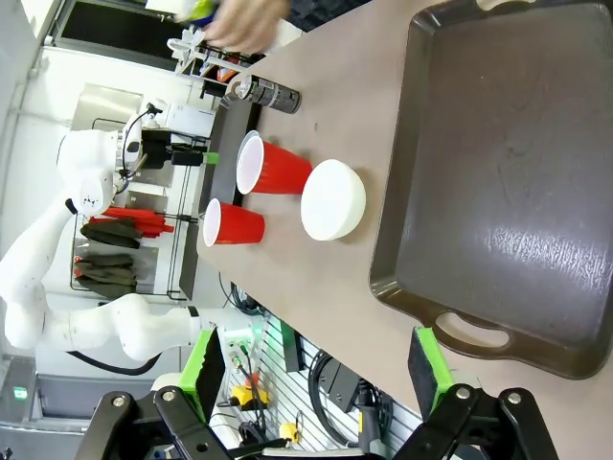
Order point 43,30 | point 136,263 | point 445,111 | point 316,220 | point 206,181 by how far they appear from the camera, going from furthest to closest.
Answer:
point 136,263, point 43,30, point 206,181, point 316,220, point 445,111

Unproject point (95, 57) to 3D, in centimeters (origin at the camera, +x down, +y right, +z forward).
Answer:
(-187.1, -220.5, 279.2)

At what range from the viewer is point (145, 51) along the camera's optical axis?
3.02 meters

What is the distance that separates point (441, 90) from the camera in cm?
37.4

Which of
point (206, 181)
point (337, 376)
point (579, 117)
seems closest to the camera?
point (579, 117)

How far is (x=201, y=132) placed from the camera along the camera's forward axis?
12.105 ft

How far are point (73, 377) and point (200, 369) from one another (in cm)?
470.5

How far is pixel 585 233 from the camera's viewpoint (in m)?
0.23

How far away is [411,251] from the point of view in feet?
1.30

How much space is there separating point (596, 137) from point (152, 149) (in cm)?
70.4

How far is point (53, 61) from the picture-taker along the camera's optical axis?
2.55 m

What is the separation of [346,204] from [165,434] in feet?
1.19

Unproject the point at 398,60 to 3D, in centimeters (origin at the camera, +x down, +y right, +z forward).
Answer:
(-25.0, 12.9, 43.6)

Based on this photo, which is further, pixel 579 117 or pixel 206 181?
pixel 206 181

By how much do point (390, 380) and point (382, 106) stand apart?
36.5cm

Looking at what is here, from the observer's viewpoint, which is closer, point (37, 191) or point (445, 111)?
point (445, 111)

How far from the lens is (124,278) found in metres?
3.76

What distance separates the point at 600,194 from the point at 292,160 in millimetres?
449

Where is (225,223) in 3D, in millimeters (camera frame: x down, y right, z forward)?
(-28, -160, 666)

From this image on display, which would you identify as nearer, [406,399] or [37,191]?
[406,399]

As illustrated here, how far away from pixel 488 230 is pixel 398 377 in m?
0.20

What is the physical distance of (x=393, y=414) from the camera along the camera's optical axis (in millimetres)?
553

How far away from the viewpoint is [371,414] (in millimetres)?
546
